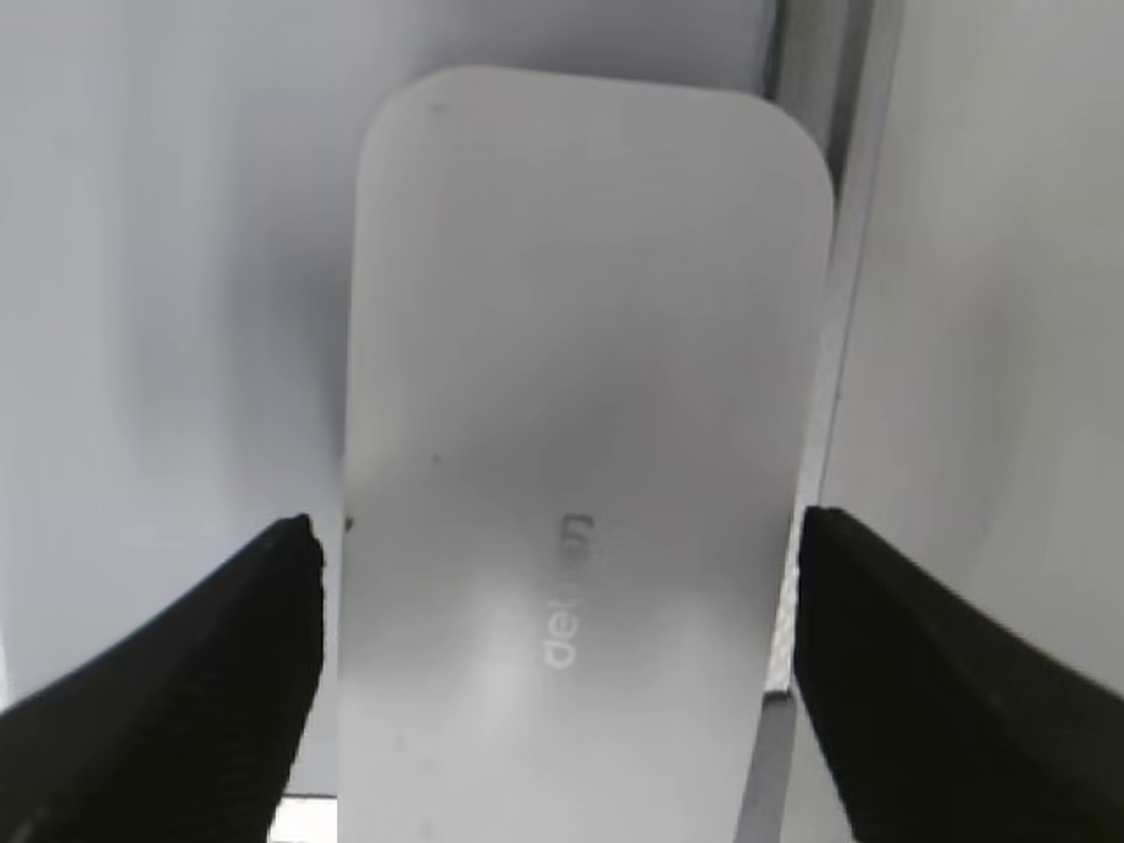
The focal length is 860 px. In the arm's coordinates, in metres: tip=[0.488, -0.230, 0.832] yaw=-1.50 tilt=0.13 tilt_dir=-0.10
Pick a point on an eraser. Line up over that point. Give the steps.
Eraser: pixel (582, 439)
Where the gripper would land: (555, 549)
Gap right in the image: about 0.004 m
Gap up in the image: about 0.016 m
Image right, in the arm's axes = (cos(yaw), sin(yaw)) = (cos(-1.50), sin(-1.50)) = (0.071, -0.997)
Image up, in the arm's axes = (-sin(yaw), cos(yaw)) = (0.997, 0.071)
Move = gap right * image right + gap up * image up = 0.004 * (0.071, -0.997) + 0.016 * (0.997, 0.071) = (0.016, -0.003) m
New position = tip + move = (0.488, -0.230) + (0.016, -0.003) = (0.504, -0.233) m
Length of the move = sqrt(0.016^2 + (-0.003)^2) = 0.016 m
Lined up before moving (within 0.02 m)? 0.016 < 0.02, so yes
